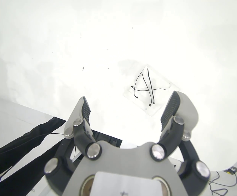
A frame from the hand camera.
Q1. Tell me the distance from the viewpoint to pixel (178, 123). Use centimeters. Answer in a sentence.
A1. From where the picture was taken, pixel (178, 123) is about 7.2cm away.

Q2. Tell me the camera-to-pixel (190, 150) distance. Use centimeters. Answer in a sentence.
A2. Seen from the camera, pixel (190, 150) lies at a depth of 6.8cm.

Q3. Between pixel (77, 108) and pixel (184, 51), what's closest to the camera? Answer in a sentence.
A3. Checking pixel (77, 108) against pixel (184, 51), the one with less depth is pixel (77, 108).

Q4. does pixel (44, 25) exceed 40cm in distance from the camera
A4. no

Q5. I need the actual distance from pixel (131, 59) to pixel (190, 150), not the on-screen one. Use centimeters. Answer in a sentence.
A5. Pixel (131, 59) and pixel (190, 150) sit about 20.0cm from each other.

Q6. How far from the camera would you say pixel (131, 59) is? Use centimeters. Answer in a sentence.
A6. In camera coordinates, pixel (131, 59) has a depth of 20.6cm.

